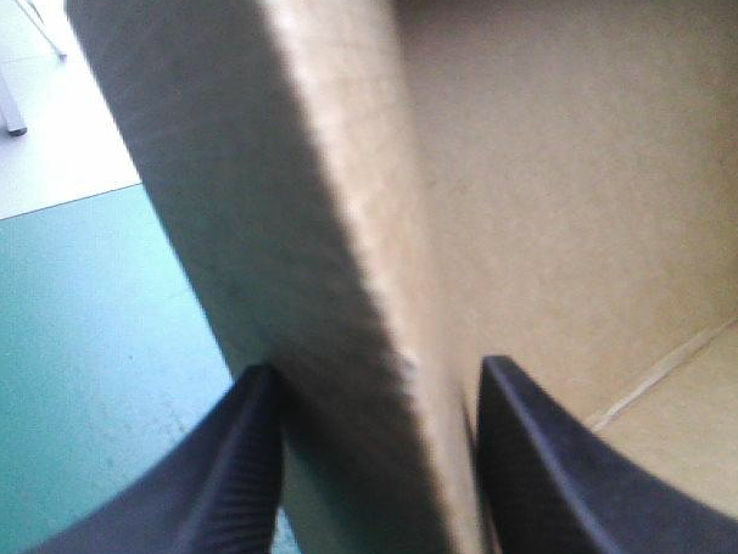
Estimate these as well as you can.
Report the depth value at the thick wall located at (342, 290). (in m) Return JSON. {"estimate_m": 0.087}
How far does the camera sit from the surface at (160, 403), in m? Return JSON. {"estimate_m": 0.428}
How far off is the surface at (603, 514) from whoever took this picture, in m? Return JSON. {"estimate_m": 0.068}
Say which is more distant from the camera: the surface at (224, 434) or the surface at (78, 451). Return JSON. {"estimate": "surface at (78, 451)"}
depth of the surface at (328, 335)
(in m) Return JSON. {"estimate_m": 0.097}
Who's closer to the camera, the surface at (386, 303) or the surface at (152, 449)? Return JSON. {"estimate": "surface at (386, 303)"}
